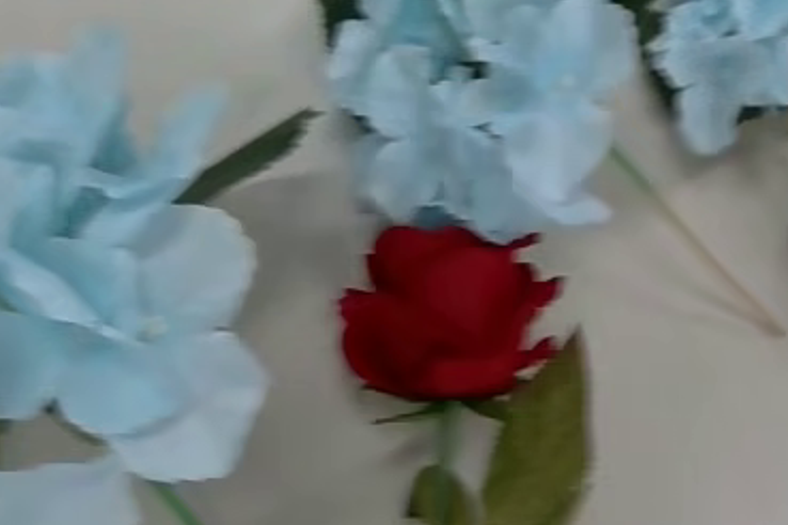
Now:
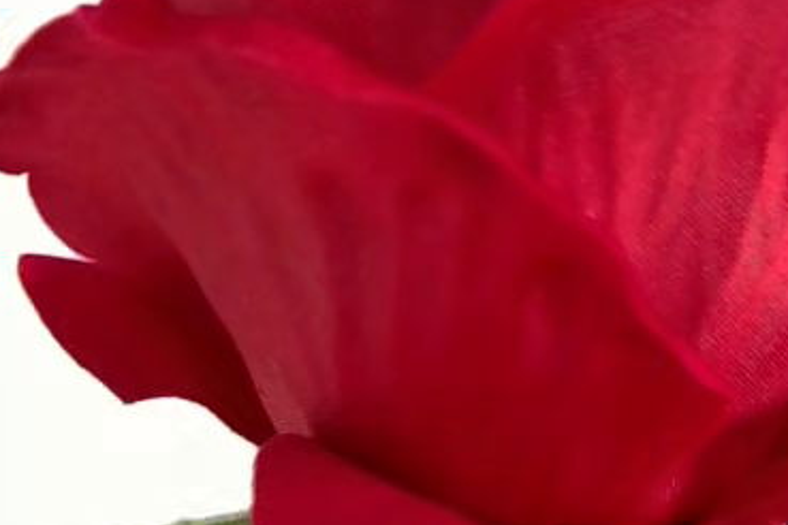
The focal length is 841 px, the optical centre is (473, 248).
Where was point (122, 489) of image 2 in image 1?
[729, 316]
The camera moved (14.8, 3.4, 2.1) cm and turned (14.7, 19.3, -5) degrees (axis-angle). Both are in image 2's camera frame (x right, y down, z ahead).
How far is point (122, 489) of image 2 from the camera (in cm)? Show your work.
Match in image 1: (729, 316)
Lens distortion: small
Without the rotation = (729, 316) rotated by (-14.7, -19.3, 5) degrees = (426, 547)
Parallax in x = 426 - 122 = 304 px
Pixels from centre = 426 - 473 = -47 px
Depth = (focal length * move right - pixels from centre * move ahead) / parallax = (841 * 14.8 - (-47) * 2.1) / 304 = (12446.8 - (-98.7)) / 304 = 12545.5 / 304 = 41.3 cm
